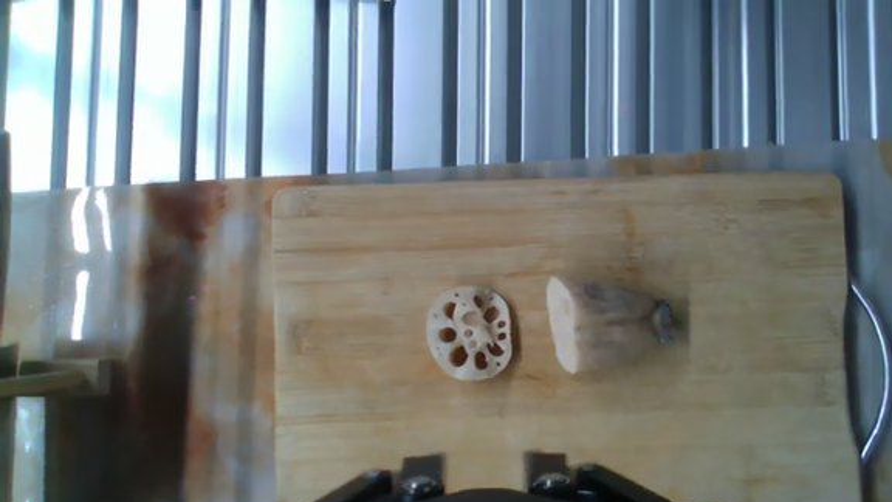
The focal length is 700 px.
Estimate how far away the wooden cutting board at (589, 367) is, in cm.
40.6
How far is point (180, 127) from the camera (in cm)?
43.4
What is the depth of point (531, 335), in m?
0.41
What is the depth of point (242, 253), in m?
0.43
